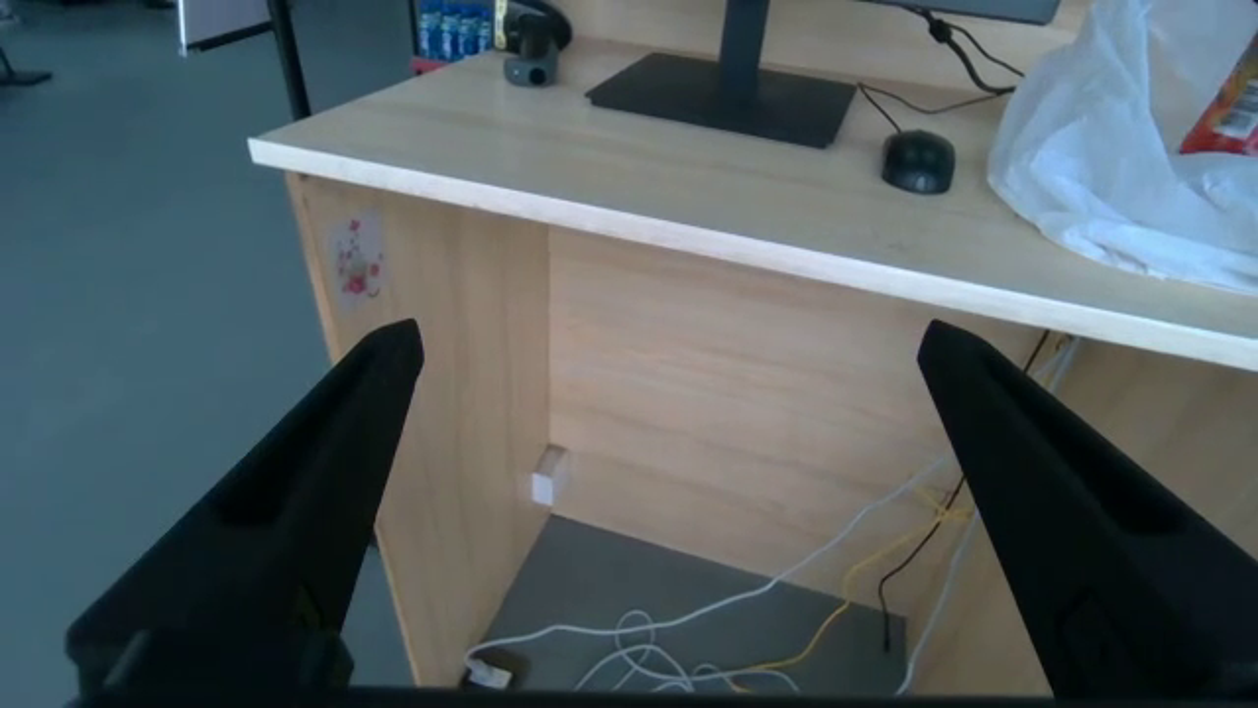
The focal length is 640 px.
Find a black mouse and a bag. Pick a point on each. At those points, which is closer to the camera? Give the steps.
Black mouse: pixel (918, 156), depth ≈ 47.3 cm
Bag: pixel (1146, 207), depth ≈ 39.3 cm
Compare the depths: 39.3 < 47.3
Answer: bag
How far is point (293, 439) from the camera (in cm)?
9.1
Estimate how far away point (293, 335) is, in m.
1.80
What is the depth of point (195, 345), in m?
1.77
